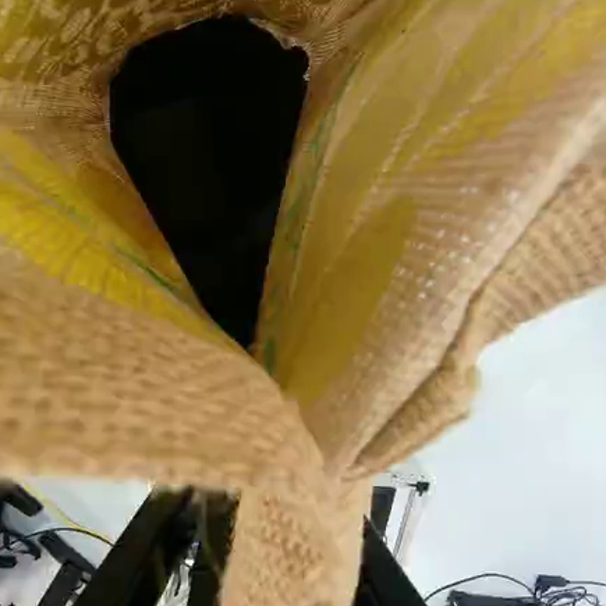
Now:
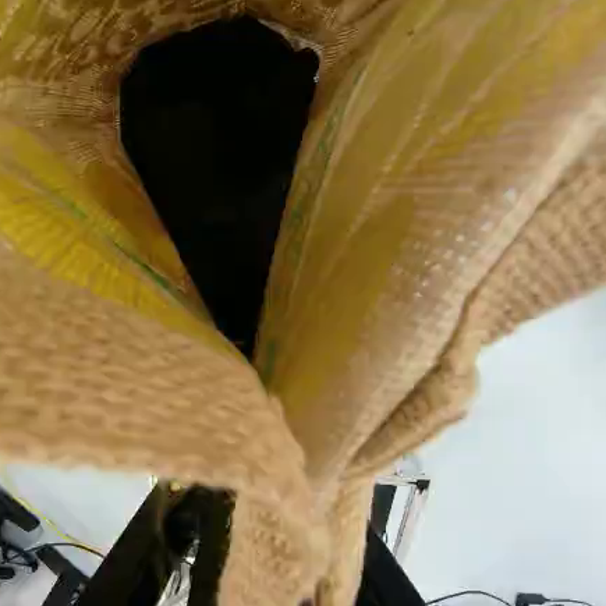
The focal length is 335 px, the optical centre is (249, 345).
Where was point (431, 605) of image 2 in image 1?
[445, 591]
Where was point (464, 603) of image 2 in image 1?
[482, 587]
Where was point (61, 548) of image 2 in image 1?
[65, 533]
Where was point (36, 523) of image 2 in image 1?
[39, 507]
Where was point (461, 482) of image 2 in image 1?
[480, 459]
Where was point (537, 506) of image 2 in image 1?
[557, 484]
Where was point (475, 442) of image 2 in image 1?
[494, 416]
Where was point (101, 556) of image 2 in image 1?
[108, 543]
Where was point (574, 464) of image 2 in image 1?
[596, 439]
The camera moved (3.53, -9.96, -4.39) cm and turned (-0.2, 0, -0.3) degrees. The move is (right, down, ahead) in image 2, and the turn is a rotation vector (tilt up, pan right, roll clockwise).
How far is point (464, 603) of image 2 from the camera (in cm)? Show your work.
Match in image 1: (482, 587)
Lens distortion: small
Without the rotation = (482, 587) rotated by (0.2, 0, 0.3) degrees = (480, 586)
Parallax in y = 586 - 603 = -17 px
Pixels from centre = 586 - 345 = 241 px
Depth = (focal length × move down - pixels from centre × move ahead) / parallax = (335 × (-9.96) - 241 × (-4.39)) / (-17) = (-3336.6 - (-1057.99)) / (-17) = -2278.61 / (-17) = 134.0 cm
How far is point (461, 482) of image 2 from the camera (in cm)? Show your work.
Match in image 1: (480, 459)
Lens distortion: small
Without the rotation = (480, 459) rotated by (0.2, 0, 0.3) degrees = (479, 459)
Parallax in y = 459 - 482 = -23 px
Pixels from centre = 459 - 345 = 114 px
Depth = (focal length × move down - pixels from centre × move ahead) / parallax = (335 × (-9.96) - 114 × (-4.39)) / (-23) = (-3336.6 - (-500.46)) / (-23) = -2836.14 / (-23) = 123.3 cm
